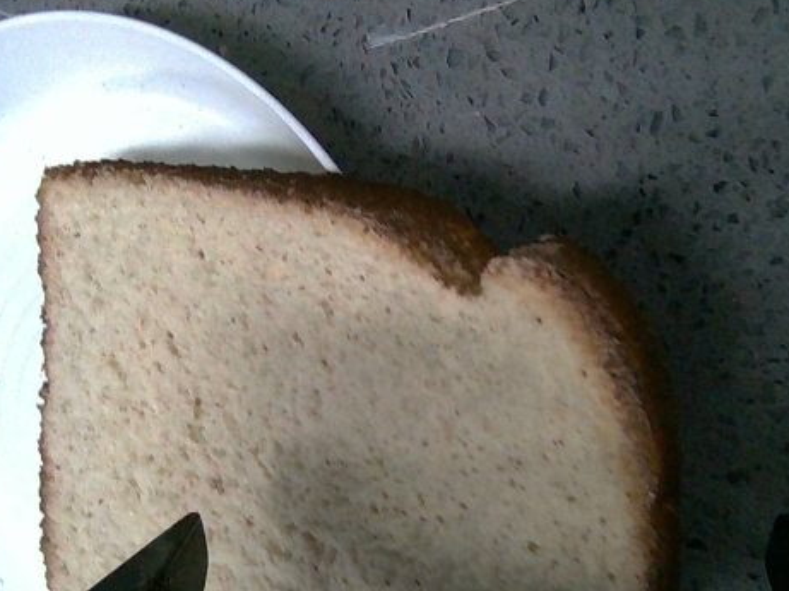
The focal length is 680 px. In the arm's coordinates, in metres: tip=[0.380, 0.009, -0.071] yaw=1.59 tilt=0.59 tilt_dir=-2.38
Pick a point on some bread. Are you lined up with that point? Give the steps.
Bread: pixel (411, 422)
Where the gripper would land: (471, 533)
Gap right in the picture ≈ -0.008 m
Gap up in the picture ≈ 0.017 m
Picture right, in the arm's axes = (cos(yaw), sin(yaw)) = (cos(1.59), sin(1.59)) = (-0.019, 1.000)
Picture up, in the arm's axes = (-sin(yaw), cos(yaw)) = (-1.000, -0.019)
Move = gap right × picture right + gap up × picture up = -0.008 × (-0.019, 1.000) + 0.017 × (-1.000, -0.019) = (-0.017, -0.008) m
New position = tip + move = (0.380, 0.009) + (-0.017, -0.008) = (0.363, 0.001) m
Distance to move = √((-0.017)² + (-0.008)²) = 0.019 m
Lined up (within 0.02 m)? 0.019 < 0.02, so yes
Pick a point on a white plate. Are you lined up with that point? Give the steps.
White plate: pixel (31, 93)
Where the gripper would land: (471, 533)
Gap right in the picture ≈ -0.107 m
Gap up in the picture ≈ 0.078 m
Picture right, in the arm's axes = (cos(yaw), sin(yaw)) = (cos(1.59), sin(1.59)) = (-0.019, 1.000)
Picture up, in the arm's axes = (-sin(yaw), cos(yaw)) = (-1.000, -0.019)
Move = gap right × picture right + gap up × picture up = -0.107 × (-0.019, 1.000) + 0.078 × (-1.000, -0.019) = (-0.076, -0.108) m
New position = tip + move = (0.380, 0.009) + (-0.076, -0.108) = (0.304, -0.099) m
Distance to move = √((-0.076)² + (-0.108)²) = 0.132 m
Lined up (within 0.02 m)? 0.132 ≥ 0.02, so no
